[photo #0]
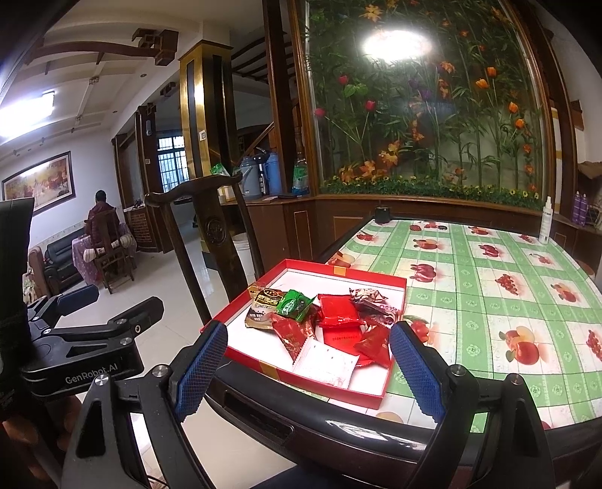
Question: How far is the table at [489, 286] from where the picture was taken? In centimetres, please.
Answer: About 37.5 cm.

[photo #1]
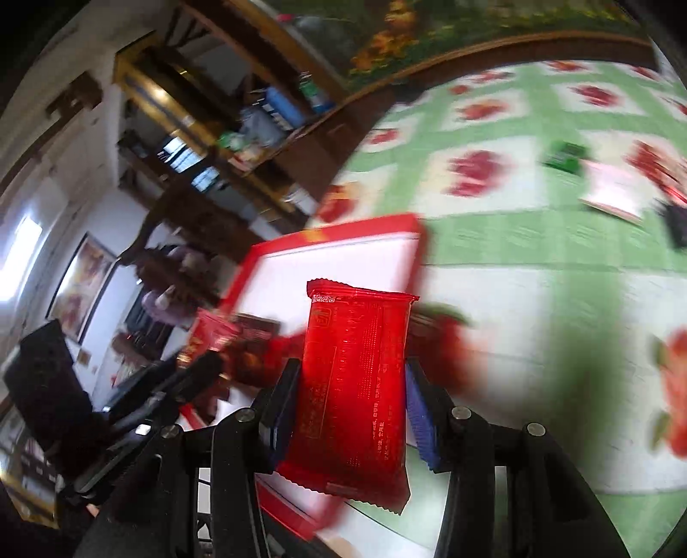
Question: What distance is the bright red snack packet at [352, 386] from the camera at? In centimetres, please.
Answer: Maybe 10.6 cm.

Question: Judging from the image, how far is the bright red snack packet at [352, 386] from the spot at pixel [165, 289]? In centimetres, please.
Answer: My estimate is 325.8 cm.

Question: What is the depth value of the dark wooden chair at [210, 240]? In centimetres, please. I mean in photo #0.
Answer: It's roughly 73.0 cm from the lens.

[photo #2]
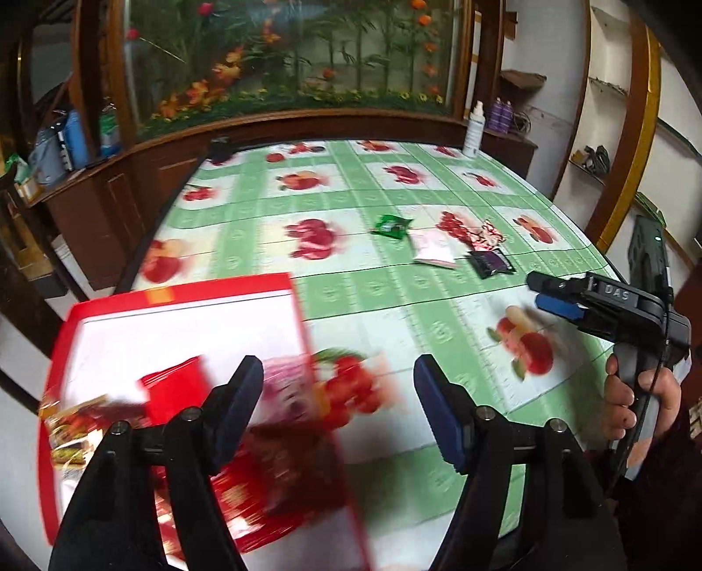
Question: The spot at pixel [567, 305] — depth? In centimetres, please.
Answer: It's 19.6 cm away.

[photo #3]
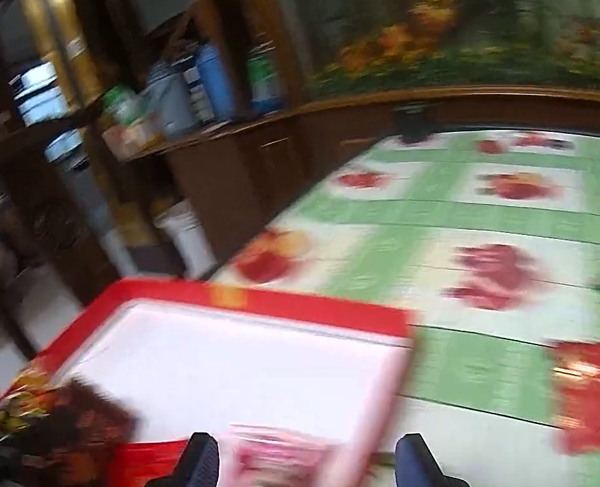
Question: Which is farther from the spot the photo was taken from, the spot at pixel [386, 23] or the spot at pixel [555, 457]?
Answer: The spot at pixel [386, 23], by depth.

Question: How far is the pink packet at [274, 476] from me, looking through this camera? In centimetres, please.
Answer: Looks like 14.6 cm.

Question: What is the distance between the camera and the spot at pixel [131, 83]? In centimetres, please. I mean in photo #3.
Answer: Its depth is about 195.0 cm.

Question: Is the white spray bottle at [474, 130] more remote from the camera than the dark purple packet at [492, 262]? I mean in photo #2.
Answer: yes

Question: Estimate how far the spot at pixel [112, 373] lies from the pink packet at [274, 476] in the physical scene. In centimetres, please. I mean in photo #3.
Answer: About 17.7 cm apart.

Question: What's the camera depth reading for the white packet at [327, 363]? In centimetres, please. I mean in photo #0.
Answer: About 24.8 cm from the camera.

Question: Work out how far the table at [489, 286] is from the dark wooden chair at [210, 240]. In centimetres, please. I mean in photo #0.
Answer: Around 80.0 cm.

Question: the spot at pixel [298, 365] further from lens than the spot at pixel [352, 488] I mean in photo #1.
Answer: yes

